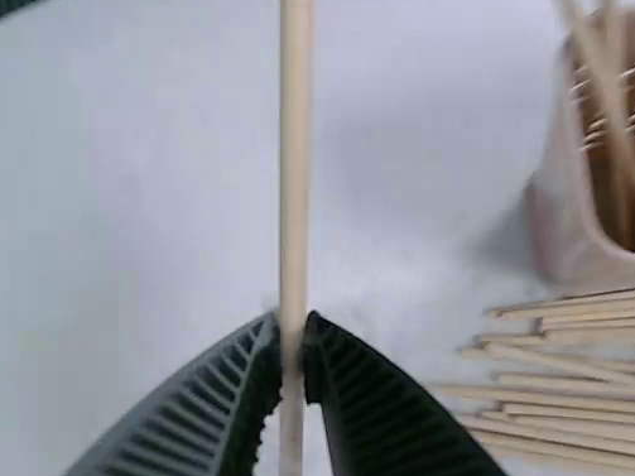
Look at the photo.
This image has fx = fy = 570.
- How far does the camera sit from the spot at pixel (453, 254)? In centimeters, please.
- About 31.7 cm
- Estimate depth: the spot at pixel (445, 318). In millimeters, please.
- About 315 mm
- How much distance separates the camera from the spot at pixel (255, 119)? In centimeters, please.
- About 36.4 cm
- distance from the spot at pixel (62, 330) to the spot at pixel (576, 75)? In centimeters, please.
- About 34.6 cm
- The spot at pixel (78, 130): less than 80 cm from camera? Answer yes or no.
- Yes
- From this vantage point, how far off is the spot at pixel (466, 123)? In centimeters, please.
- About 32.4 cm
